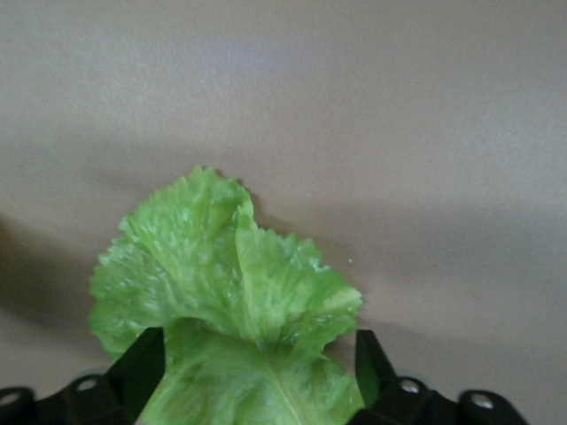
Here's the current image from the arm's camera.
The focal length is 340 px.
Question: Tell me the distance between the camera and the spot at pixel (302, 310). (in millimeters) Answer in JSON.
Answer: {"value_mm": 143}

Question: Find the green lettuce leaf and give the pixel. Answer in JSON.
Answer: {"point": [221, 266]}

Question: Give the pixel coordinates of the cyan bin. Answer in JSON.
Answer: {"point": null}

